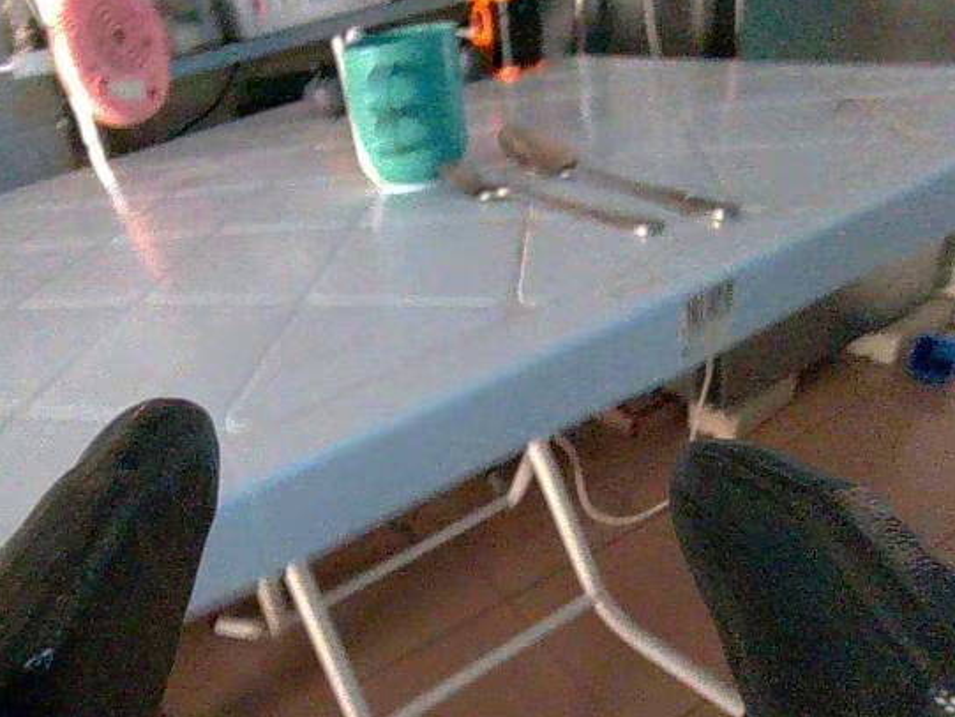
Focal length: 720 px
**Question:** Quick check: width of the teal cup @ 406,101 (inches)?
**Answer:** 3.0in

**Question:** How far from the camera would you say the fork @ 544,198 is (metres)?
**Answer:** 0.421m

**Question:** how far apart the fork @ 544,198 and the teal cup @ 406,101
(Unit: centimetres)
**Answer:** 11.0cm

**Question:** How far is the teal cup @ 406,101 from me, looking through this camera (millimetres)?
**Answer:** 450mm

